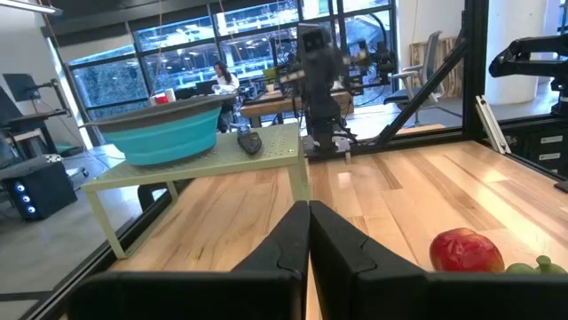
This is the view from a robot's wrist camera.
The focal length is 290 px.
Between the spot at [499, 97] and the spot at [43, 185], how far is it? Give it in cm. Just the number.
535.1
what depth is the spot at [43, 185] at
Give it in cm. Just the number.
291.7
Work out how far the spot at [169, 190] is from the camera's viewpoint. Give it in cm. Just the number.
64.4
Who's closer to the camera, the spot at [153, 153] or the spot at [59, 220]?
spot at [153, 153]
